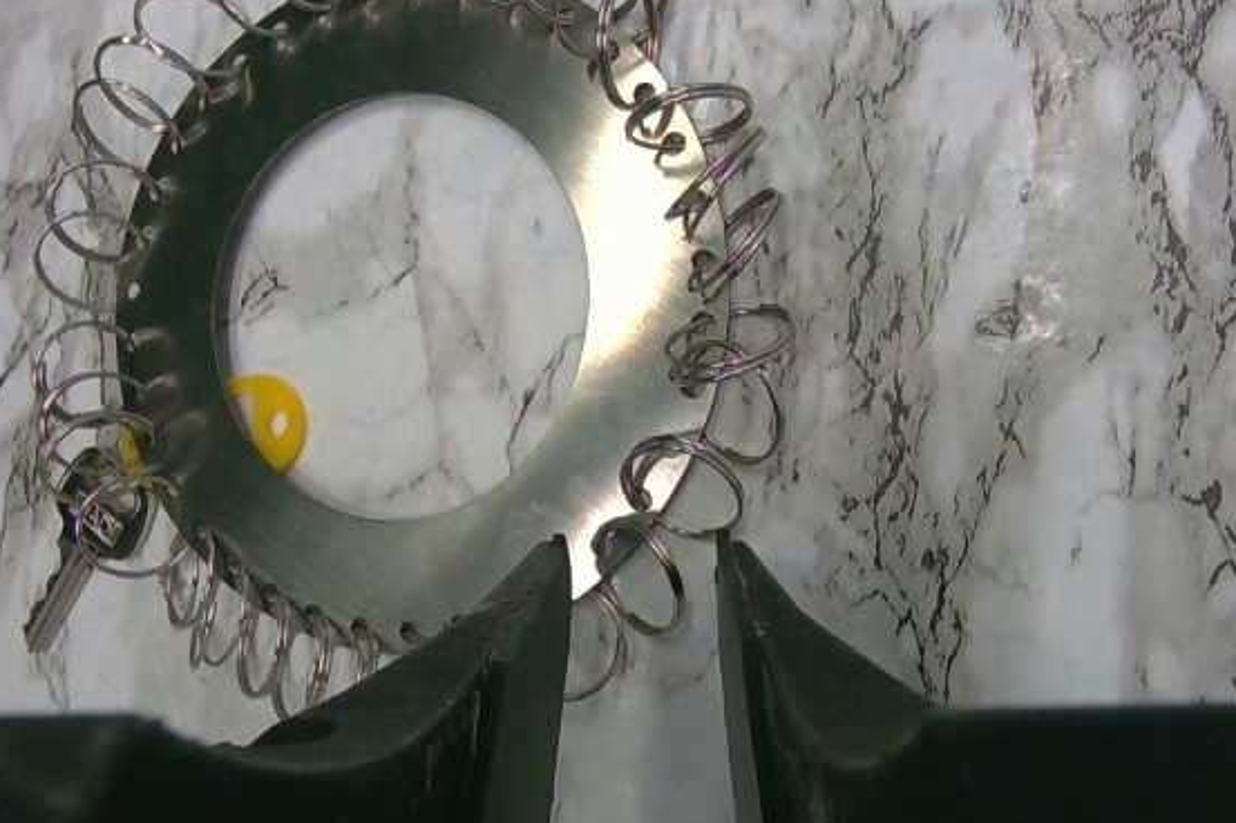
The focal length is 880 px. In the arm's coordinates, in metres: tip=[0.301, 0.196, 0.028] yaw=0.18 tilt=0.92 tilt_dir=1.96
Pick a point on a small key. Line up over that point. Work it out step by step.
Small key: at (112, 528)
Where the gripper would land: (664, 552)
Gap right in the picture ≈ -0.134 m
Gap up in the picture ≈ 0.003 m
Picture right, in the arm's axes = (cos(yaw), sin(yaw)) = (cos(0.18), sin(0.18)) = (0.984, 0.179)
Picture up, in the arm's axes = (-sin(yaw), cos(yaw)) = (-0.179, 0.984)
Move = gap right × picture right + gap up × picture up = -0.134 × (0.984, 0.179) + 0.003 × (-0.179, 0.984) = (-0.132, -0.021) m
Goal = tip + move = (0.301, 0.196) + (-0.132, -0.021) = (0.169, 0.175) m
Length of the move = √((-0.132)² + (-0.021)²) = 0.134 m
Lined up before moving (within 0.02 m)? 0.134 ≥ 0.02, so no
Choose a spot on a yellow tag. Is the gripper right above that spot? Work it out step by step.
Yellow tag: at (271, 394)
Where the gripper would land: (664, 552)
Gap right in the picture ≈ -0.088 m
Gap up in the picture ≈ 0.032 m
Picture right, in the arm's axes = (cos(yaw), sin(yaw)) = (cos(0.18), sin(0.18)) = (0.984, 0.179)
Picture up, in the arm's axes = (-sin(yaw), cos(yaw)) = (-0.179, 0.984)
Move = gap right × picture right + gap up × picture up = -0.088 × (0.984, 0.179) + 0.032 × (-0.179, 0.984) = (-0.092, 0.016) m
Goal = tip + move = (0.301, 0.196) + (-0.092, 0.016) = (0.209, 0.212) m
Length of the move = √((-0.092)² + 0.016²) = 0.093 m
Lined up (within 0.02 m)? 0.093 ≥ 0.02, so no
